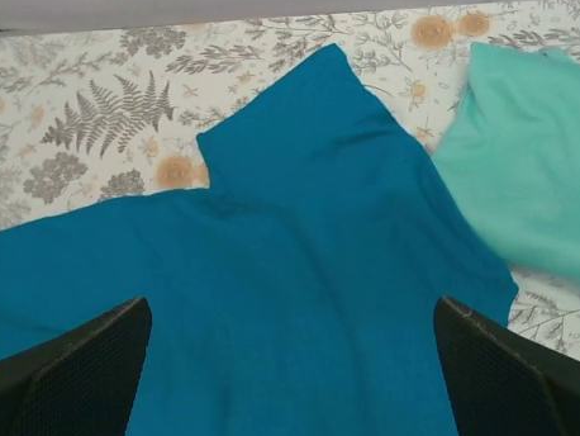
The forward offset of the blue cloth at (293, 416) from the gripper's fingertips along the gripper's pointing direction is 7.5 cm.
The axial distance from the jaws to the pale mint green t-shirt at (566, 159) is 22.4 cm.
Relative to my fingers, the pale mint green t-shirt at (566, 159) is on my right.
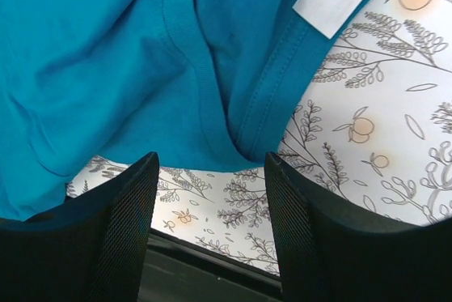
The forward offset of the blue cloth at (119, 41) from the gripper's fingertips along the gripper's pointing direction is 5.6 cm.
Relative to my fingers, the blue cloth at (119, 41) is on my left.
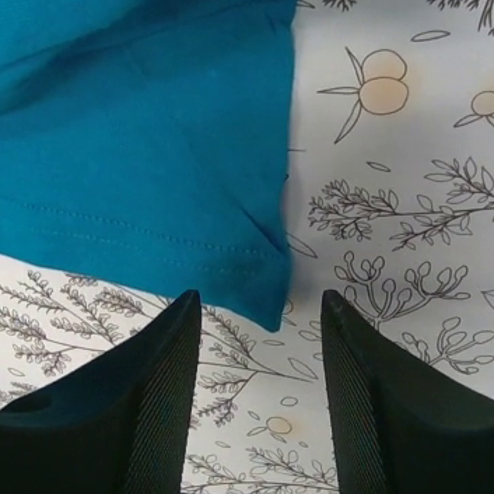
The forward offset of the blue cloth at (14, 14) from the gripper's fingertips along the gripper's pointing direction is 0.9 cm.
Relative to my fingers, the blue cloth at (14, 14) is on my left.
